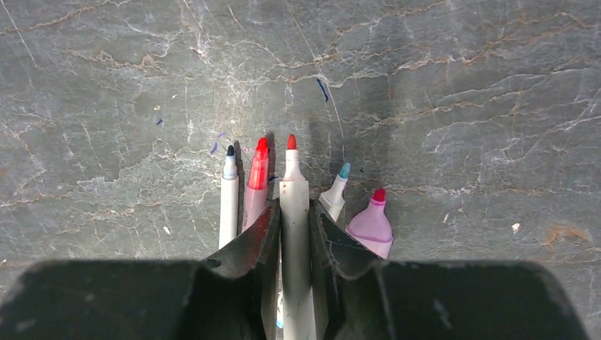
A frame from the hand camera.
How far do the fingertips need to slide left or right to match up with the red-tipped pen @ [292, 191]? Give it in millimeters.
1 mm to the left

